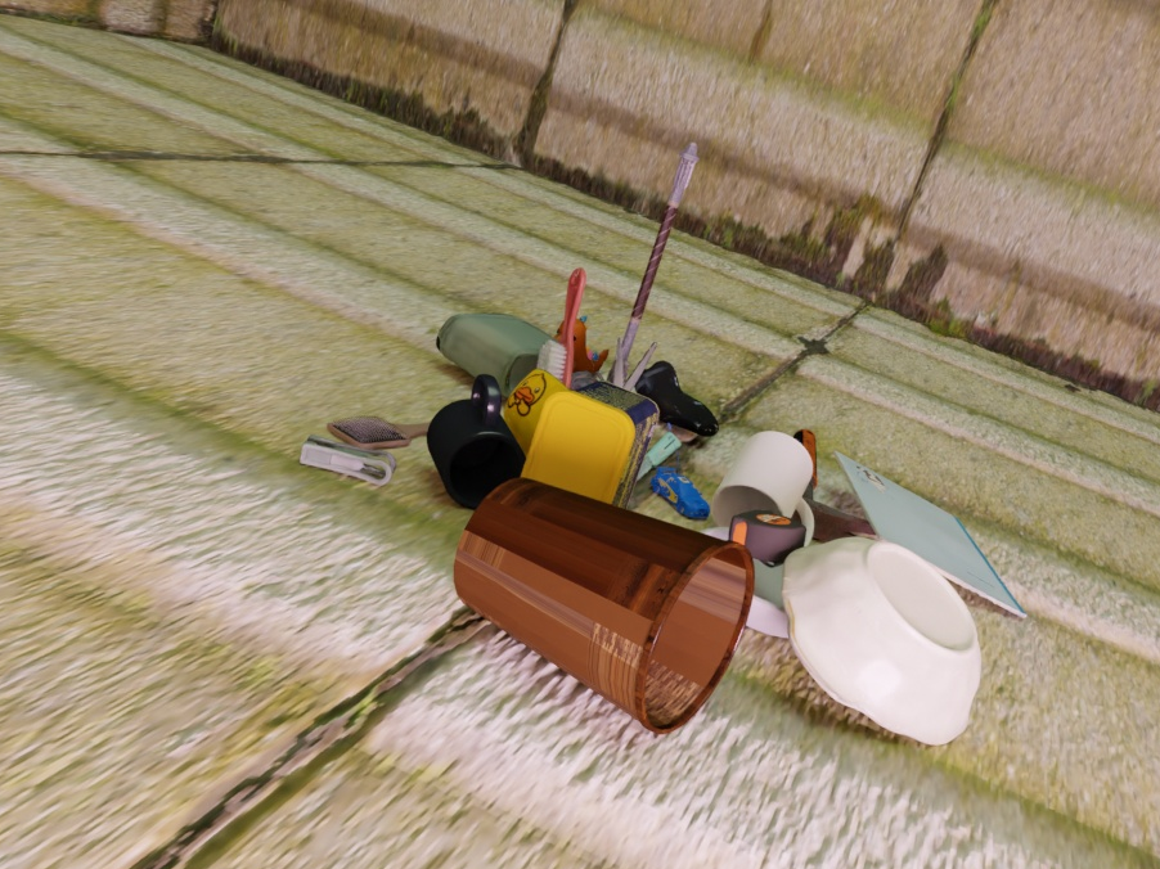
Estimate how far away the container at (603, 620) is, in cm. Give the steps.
Opposite edges: (454, 561), (736, 646)
True size parallel to the image plane ~ 19.8 cm
Size in the image = sqrt((736 - 454)**2 + (646 - 561)**2) = 295 px
Focal length ~ 1180 px
Distance from the camera = focal length * true size / size in the image = 1180 * 19.8 / 295 = 79.2 cm
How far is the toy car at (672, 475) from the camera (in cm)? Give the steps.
Opposite edges: (670, 431), (682, 516)
True size parallel to the image plane ~ 8.5 cm
Size in the image = sqrt((682 - 670)**2 + (516 - 431)**2) = 86 px
Distance from the camera = focal length * true size / size in the image = 1180 * 8.5 / 86 = 116.6 cm
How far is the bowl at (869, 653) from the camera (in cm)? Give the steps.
Opposite edges: (883, 540), (885, 729)
True size parallel to the image plane ~ 14.6 cm
Size in the image = sqrt((885 - 883)**2 + (729 - 540)**2) = 189 px
Distance from the camera = focal length * true size / size in the image = 1180 * 14.6 / 189 = 91.2 cm
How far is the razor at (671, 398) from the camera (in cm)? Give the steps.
Opposite edges: (649, 365), (711, 437)
True size parallel to the image plane ~ 11.2 cm
Size in the image = sqrt((711 - 649)**2 + (437 - 365)**2) = 95 px
Distance from the camera = focal length * true size / size in the image = 1180 * 11.2 / 95 = 139.1 cm
